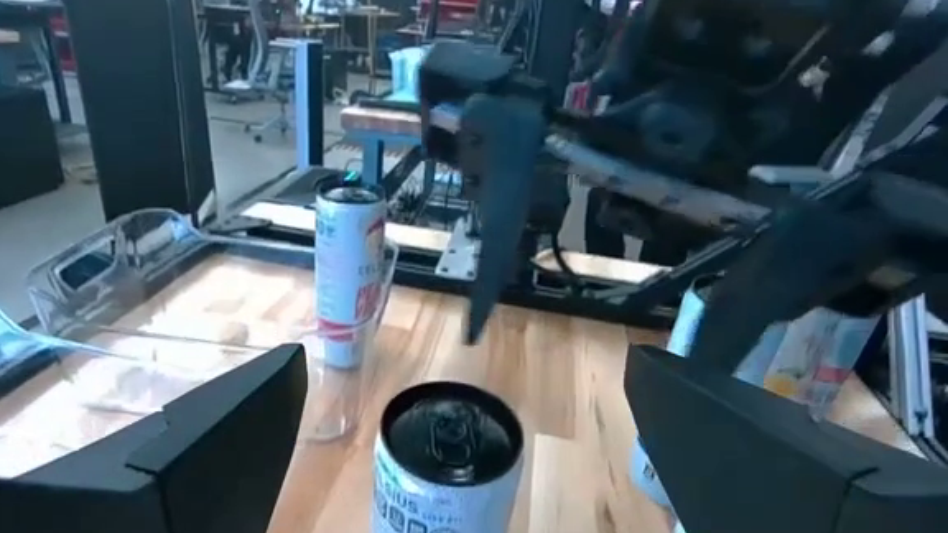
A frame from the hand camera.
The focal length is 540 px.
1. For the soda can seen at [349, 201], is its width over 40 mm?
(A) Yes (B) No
(A) Yes
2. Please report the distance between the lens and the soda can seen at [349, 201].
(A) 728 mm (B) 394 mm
(B) 394 mm
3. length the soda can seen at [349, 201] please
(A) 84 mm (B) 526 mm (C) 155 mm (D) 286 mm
(C) 155 mm
